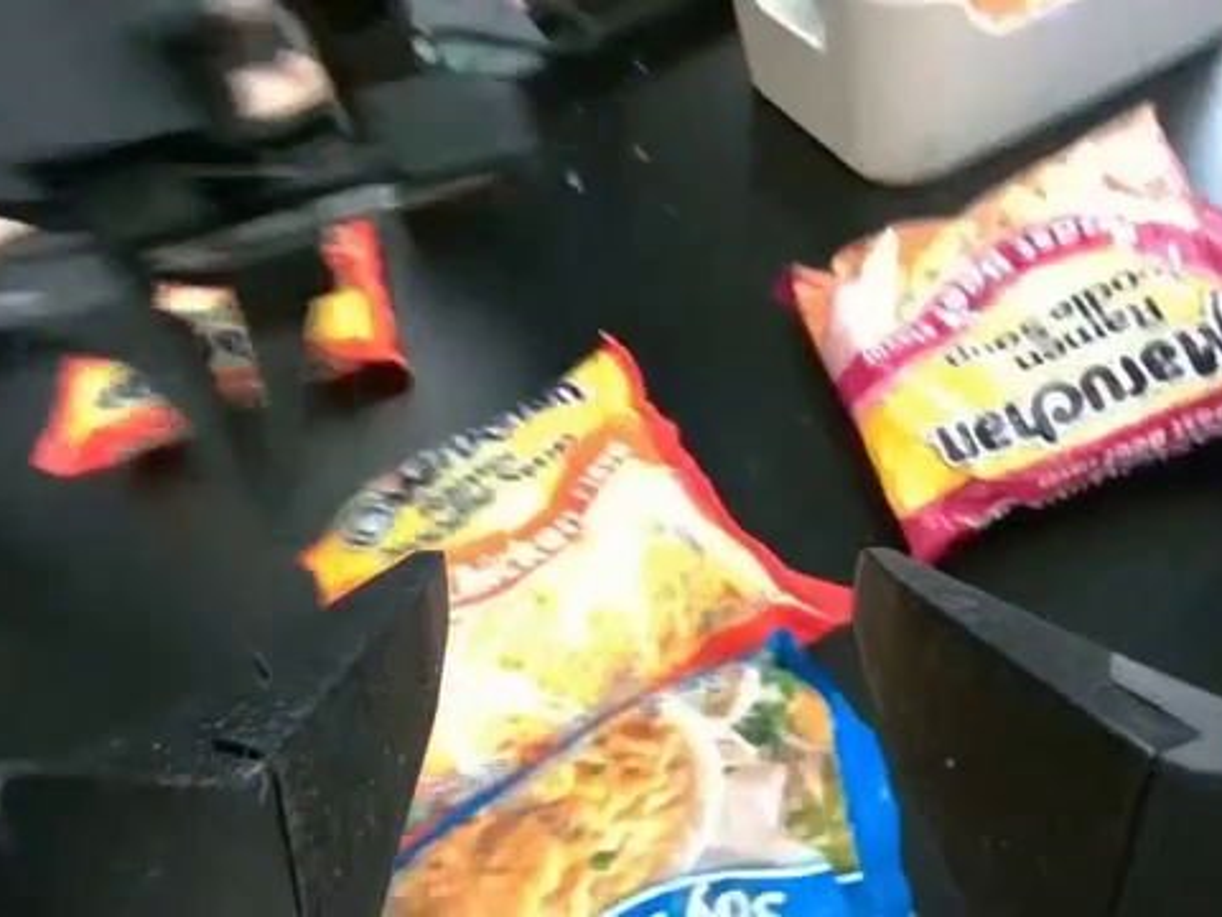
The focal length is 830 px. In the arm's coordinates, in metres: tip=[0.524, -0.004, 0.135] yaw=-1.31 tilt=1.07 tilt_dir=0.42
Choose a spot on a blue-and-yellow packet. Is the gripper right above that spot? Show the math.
Blue-and-yellow packet: at (675, 790)
Spot straight below the gripper: (760, 794)
Gap right in the picture ~ -0.017 m
Gap up in the picture ~ 0.001 m
Picture right, in the arm's axes = (cos(yaw), sin(yaw)) = (cos(-1.31), sin(-1.31)) = (0.258, -0.966)
Picture up, in the arm's axes = (-sin(yaw), cos(yaw)) = (0.966, 0.258)
Move = gap right * picture right + gap up * picture up = -0.017 * (0.258, -0.966) + 0.001 * (0.966, 0.258) = (-0.003, 0.017) m
Goal = tip + move = (0.524, -0.004) + (-0.003, 0.017) = (0.521, 0.013) m
Length of the move = sqrt((-0.003)**2 + 0.017**2) = 0.017 m
Lined up (within 0.02 m)? 0.017 < 0.02, so yes
